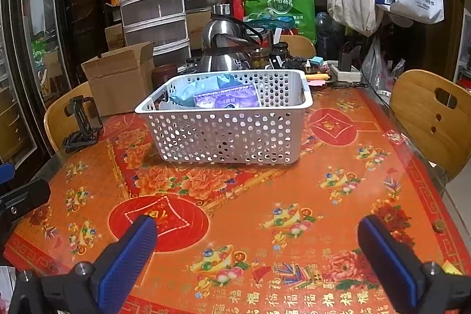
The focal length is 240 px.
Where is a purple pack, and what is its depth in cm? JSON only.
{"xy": [244, 97], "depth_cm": 44.7}
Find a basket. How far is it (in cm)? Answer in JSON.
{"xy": [265, 133], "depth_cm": 36.8}
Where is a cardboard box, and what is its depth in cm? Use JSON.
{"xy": [119, 77], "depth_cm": 60.8}
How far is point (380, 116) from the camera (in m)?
0.570
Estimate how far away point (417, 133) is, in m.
0.698
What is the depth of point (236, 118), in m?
0.356
